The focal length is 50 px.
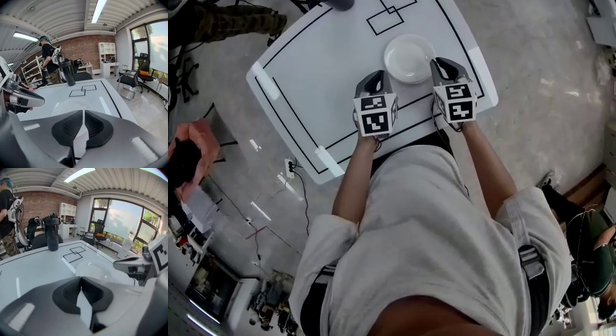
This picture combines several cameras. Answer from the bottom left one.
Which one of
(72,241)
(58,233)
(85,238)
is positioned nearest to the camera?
(72,241)

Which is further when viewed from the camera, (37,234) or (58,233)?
(58,233)

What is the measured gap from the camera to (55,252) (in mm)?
280

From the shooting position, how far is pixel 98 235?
85.92 inches

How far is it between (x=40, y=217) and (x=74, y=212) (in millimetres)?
1983

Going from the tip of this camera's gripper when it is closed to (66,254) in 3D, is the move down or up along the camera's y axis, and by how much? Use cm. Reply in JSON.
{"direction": "up", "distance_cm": 3.7}

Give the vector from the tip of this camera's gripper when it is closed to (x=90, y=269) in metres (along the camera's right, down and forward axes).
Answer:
(0.029, 0.028, 0.109)

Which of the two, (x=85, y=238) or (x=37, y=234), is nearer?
(x=85, y=238)

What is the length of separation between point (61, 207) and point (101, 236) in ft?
8.36

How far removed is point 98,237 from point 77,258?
2085mm

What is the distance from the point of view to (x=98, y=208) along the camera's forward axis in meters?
2.26

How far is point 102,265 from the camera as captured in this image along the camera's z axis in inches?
9.50

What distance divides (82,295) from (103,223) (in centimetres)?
291.1

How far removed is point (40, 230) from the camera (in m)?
1.94

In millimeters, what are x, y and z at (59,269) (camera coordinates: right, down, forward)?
(-105, 77, 193)

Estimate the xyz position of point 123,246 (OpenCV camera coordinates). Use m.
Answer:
(1.565, -0.223, 1.666)

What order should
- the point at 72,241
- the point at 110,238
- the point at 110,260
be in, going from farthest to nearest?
1. the point at 110,238
2. the point at 72,241
3. the point at 110,260

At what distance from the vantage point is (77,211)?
2.74 meters

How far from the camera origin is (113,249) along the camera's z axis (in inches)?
90.33

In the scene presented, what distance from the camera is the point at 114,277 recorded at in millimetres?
207

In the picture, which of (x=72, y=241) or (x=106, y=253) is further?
(x=106, y=253)

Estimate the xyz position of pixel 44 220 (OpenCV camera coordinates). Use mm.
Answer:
(-179, -147, 167)

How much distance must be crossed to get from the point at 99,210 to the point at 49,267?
3.42 metres

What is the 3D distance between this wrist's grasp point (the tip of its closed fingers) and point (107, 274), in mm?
152

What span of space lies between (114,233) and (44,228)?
114.83 inches

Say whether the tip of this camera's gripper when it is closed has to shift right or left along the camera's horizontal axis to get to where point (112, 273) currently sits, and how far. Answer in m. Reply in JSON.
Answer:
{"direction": "right", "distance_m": 0.146}

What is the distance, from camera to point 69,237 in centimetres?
282.0
